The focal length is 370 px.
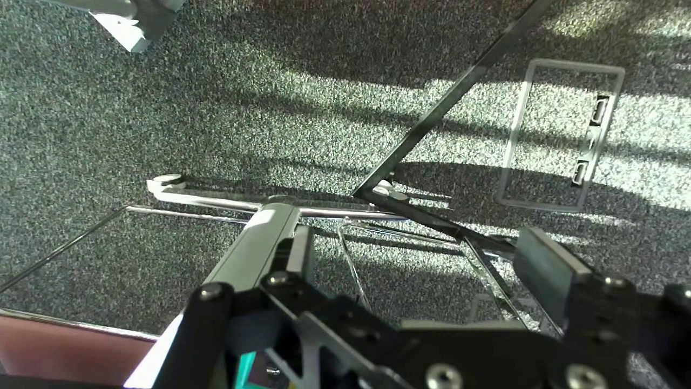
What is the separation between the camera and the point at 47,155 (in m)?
0.94

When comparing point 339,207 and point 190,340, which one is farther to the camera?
point 339,207

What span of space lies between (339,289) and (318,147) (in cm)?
39.6

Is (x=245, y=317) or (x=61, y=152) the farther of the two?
(x=61, y=152)

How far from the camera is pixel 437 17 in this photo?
79.4cm

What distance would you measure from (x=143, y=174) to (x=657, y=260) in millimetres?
1324

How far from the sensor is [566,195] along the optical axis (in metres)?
0.90

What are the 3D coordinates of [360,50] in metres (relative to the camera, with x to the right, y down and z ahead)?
(0.046, -0.319, 0.822)

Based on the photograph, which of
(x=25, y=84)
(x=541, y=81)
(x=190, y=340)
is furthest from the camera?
(x=25, y=84)

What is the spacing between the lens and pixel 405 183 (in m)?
0.91

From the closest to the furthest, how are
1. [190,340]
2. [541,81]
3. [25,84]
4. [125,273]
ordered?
1. [190,340]
2. [541,81]
3. [25,84]
4. [125,273]

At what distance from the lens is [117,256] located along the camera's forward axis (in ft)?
3.33

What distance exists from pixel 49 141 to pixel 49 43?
0.24 m

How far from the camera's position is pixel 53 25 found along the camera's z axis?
838mm

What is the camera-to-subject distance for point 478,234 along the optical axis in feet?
2.56

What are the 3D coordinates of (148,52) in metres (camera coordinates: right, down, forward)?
(-0.437, -0.324, 0.845)

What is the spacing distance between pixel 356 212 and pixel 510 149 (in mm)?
400

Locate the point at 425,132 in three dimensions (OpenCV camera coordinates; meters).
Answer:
(0.165, -0.119, 0.718)

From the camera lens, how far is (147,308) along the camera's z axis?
106.1 cm

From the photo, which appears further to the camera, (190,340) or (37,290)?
(37,290)

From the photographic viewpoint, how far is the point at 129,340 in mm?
543

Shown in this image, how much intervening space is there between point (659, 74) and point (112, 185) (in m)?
1.31

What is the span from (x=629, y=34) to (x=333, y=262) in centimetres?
84.6
